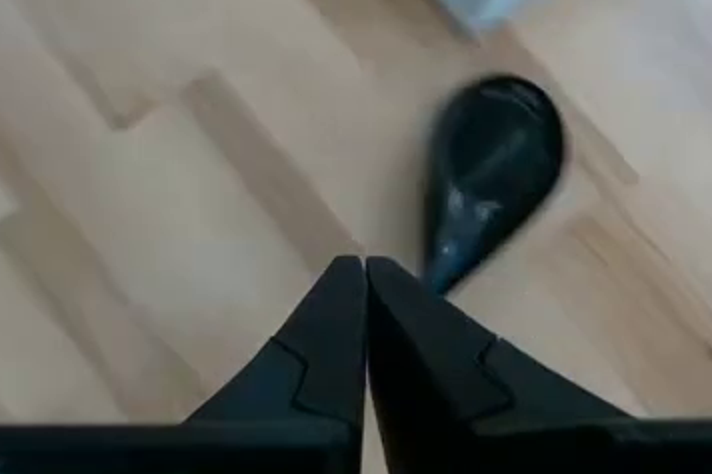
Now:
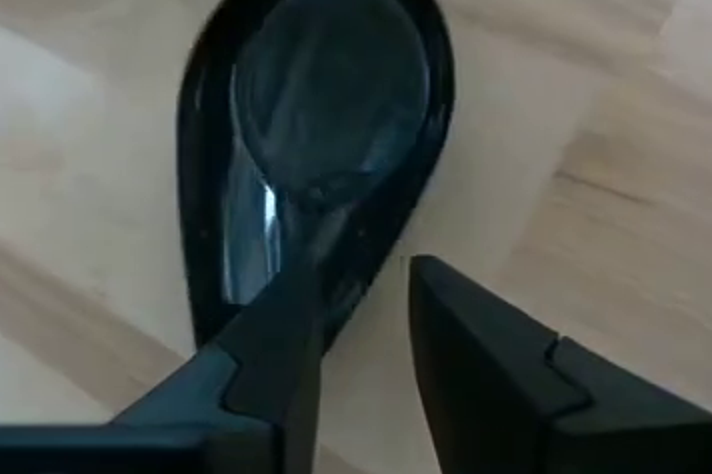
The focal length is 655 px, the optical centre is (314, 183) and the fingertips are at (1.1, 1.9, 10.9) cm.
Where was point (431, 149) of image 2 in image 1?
[537, 197]
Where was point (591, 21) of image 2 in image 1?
[609, 169]
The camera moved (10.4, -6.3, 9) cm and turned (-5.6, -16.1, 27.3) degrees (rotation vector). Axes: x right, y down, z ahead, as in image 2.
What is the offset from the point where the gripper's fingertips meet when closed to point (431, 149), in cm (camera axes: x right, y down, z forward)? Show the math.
Match in image 1: (537, 197)
Lens distortion: small
Corrected for the turn = (537, 197) rotated by (5.6, 16.1, -27.3) degrees = (728, -37)
Shift in x = 728 - 431 = 297 px
Pixels from centre = 728 - 314 = 414 px
Depth = (focal length × move right - pixels from centre × move ahead) / shift = (655 × 10.4 - 414 × 9) / 297 = (6812 - 3726) / 297 = 3086 / 297 = 10.4 cm
Right of the camera = (x - centre x) × depth / focal length = (431 - 314) × 10.4 / 655 = 1.9 cm
Down from the camera = (y - centre y) × depth / focal length = (149 - 183) × 10.4 / 655 = -0.5 cm
From the fingertips = (right, down, depth) - fingertips = (1.9, -0.5, 10.4) - (1.1, 1.9, 10.9) = (0.8, -2.4, -0.5) cm
Would closing now pinch that exact spot? no
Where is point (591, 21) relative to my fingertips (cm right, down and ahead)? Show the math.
Match in image 1: (609, 169)
Lens distortion: small
Corrected for the turn = (609, 169) rotated by (5.6, 16.1, -27.3) degrees = (803, -114)
Shift in x = 803 - 591 = 212 px
Pixels from centre = 803 - 314 = 489 px
Depth = (focal length × move right - pixels from centre × move ahead) / shift = (655 × 10.4 - 489 × 9) / 212 = (6812 - 4401) / 212 = 2411 / 212 = 11.4 cm
Right of the camera = (x - centre x) × depth / focal length = (591 - 314) × 11.4 / 655 = 4.8 cm
Down from the camera = (y - centre y) × depth / focal length = (21 - 183) × 11.4 / 655 = -2.8 cm
From the fingertips = (right, down, depth) - fingertips = (4.8, -2.8, 11.4) - (1.1, 1.9, 10.9) = (3.7, -4.7, 0.5) cm
Would closing now pinch that exact spot? no
